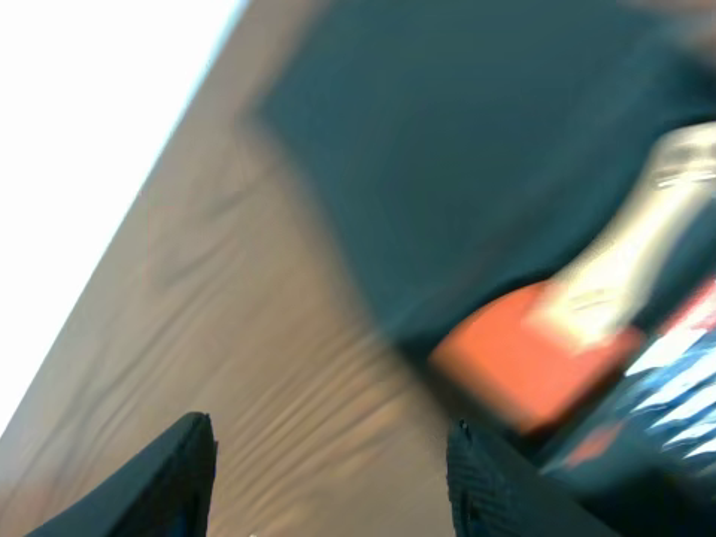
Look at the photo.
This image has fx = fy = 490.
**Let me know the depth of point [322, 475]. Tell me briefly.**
In this image, the depth of point [322, 475] is roughly 0.376 m.

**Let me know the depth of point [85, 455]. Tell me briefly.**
In this image, the depth of point [85, 455] is roughly 0.536 m.

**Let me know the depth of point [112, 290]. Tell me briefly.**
In this image, the depth of point [112, 290] is roughly 0.517 m.

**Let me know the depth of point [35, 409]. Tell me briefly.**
In this image, the depth of point [35, 409] is roughly 0.596 m.

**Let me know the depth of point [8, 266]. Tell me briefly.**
In this image, the depth of point [8, 266] is roughly 0.474 m.

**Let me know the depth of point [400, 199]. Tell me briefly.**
In this image, the depth of point [400, 199] is roughly 0.349 m.

